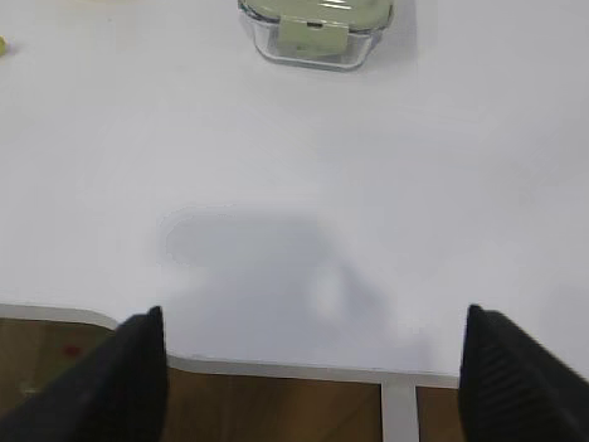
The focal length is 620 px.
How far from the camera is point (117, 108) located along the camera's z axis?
42.3cm

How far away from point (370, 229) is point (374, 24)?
0.141m

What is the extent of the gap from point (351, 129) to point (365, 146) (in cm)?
1.8

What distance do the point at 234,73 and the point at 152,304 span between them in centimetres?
19.2

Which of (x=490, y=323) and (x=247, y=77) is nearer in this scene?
(x=490, y=323)

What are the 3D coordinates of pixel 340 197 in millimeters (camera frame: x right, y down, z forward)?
(29, -15, 394)

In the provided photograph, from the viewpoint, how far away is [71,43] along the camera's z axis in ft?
1.496

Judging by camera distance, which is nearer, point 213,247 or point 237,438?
point 213,247

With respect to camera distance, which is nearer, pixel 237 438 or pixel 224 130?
pixel 224 130

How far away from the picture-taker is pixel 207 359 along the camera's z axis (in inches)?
12.81

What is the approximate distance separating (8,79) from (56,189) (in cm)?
10.4

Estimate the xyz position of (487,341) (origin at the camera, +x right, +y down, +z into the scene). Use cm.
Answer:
(3.3, 2.1, 10.5)

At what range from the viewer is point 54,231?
363 millimetres

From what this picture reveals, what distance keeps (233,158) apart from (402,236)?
121 millimetres

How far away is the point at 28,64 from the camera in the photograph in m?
0.439

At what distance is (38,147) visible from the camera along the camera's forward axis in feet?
1.304

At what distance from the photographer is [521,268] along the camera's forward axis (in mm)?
373

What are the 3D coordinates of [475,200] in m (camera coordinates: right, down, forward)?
(0.119, -0.013, 0.401)

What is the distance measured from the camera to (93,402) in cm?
8.7

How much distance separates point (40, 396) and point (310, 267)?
0.278 metres

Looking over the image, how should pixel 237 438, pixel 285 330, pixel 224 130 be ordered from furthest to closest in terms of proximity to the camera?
pixel 237 438
pixel 224 130
pixel 285 330

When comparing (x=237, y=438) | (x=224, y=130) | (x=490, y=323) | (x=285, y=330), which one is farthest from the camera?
(x=237, y=438)

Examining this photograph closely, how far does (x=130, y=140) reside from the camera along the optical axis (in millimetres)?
407
